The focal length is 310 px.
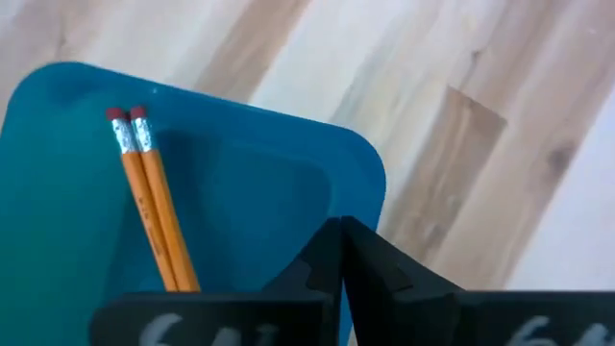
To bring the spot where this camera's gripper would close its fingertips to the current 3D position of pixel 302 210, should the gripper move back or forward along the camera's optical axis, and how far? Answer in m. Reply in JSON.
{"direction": "forward", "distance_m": 0.058}

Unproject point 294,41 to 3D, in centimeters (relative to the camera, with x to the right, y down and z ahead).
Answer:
(-0.9, -7.3, 16.9)

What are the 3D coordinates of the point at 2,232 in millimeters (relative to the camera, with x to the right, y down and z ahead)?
(-159, 29, 159)

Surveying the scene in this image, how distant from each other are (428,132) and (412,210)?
0.044 m

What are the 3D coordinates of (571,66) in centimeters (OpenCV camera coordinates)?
(14.9, -6.2, 17.6)

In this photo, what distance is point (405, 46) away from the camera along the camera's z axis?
0.565 feet

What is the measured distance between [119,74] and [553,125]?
9.40 inches

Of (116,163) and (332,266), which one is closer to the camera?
(332,266)

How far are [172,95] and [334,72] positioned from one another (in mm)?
87

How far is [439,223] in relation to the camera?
17.1cm

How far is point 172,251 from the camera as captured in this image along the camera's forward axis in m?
0.137

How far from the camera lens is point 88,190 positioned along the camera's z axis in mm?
162

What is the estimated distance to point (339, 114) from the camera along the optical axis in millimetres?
170

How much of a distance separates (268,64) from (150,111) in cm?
6.7

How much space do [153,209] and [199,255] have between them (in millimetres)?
39

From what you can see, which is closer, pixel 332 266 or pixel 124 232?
pixel 332 266

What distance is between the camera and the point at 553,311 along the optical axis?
1.38 inches

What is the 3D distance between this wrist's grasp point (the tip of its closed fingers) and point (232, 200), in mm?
77

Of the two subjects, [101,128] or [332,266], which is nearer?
[332,266]

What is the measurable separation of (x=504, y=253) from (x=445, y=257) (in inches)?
1.35

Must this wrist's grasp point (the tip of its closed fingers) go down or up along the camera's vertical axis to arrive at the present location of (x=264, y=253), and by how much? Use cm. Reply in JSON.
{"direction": "down", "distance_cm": 2.2}

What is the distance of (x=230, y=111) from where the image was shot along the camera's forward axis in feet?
0.536

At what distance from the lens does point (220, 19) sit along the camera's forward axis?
16.8 cm

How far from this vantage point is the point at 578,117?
175mm

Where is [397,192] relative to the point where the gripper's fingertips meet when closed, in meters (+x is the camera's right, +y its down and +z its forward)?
(0.037, -0.010, 0.060)
